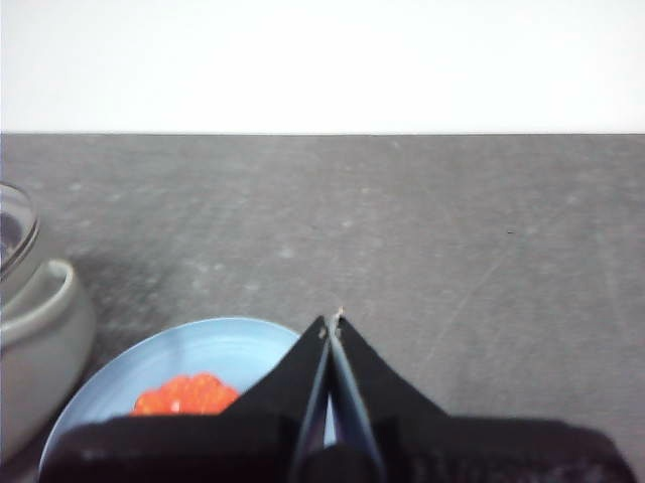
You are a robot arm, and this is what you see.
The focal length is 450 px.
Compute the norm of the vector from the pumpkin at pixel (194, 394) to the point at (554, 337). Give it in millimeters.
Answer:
~293 millimeters
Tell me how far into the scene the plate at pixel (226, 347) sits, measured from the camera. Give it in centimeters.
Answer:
~38.8 centimeters
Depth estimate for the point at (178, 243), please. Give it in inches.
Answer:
~20.9 inches
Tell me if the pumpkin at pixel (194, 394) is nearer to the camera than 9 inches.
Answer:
Nope
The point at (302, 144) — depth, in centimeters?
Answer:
~74.0 centimeters
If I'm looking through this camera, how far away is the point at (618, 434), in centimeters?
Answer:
~31.4 centimeters
